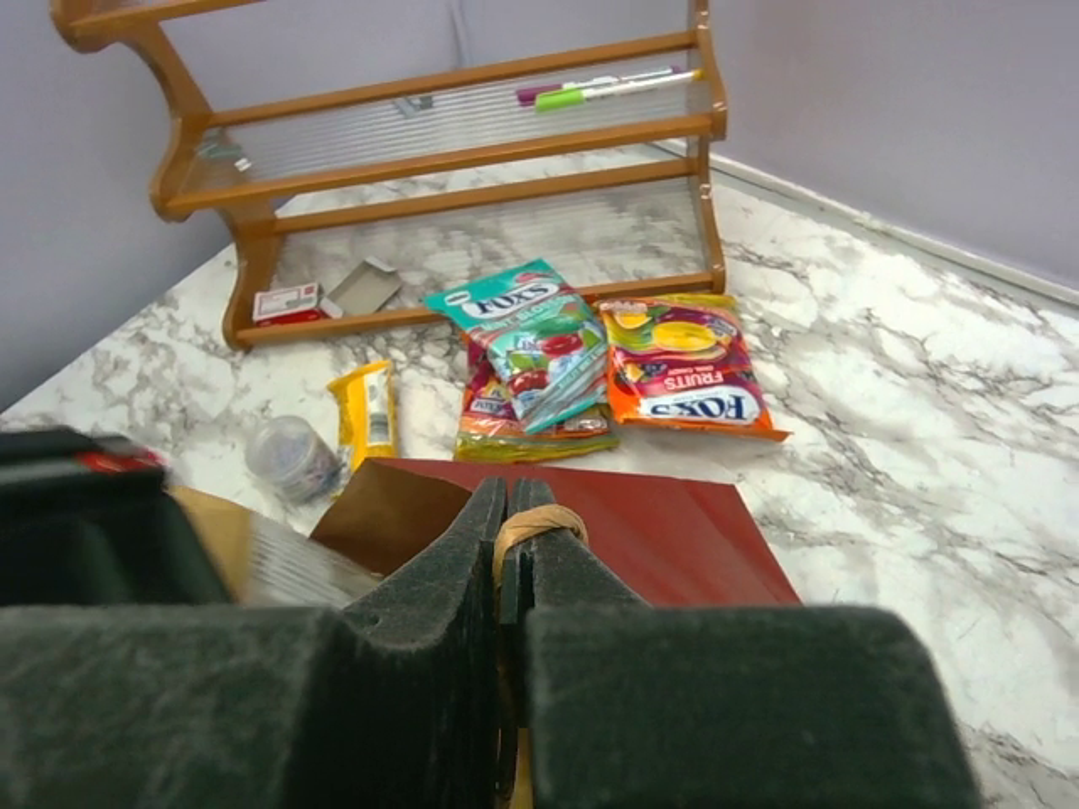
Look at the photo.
In a 1x2 grid whose cells are indexed by decreasing x, which cell contains the yellow packet at pixel (361, 391), column 1 or column 0?
a) column 0
b) column 1

b

Suppose the image is mirrored across its horizontal midline. Is the yellow packet at pixel (361, 391) then left or right of centre?
a) left
b) right

a

